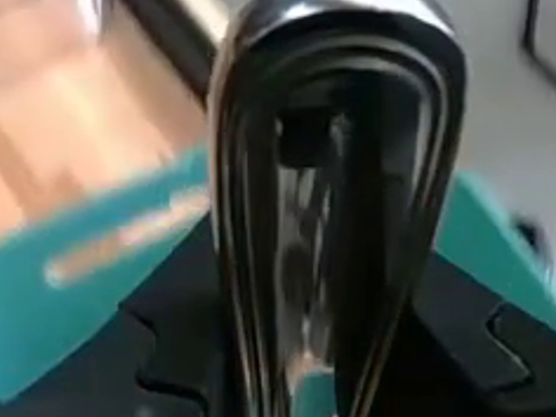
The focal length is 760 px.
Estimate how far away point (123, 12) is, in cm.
39.2
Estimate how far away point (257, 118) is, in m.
0.066
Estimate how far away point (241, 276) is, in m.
0.071
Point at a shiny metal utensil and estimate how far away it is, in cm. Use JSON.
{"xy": [338, 88], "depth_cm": 6.5}
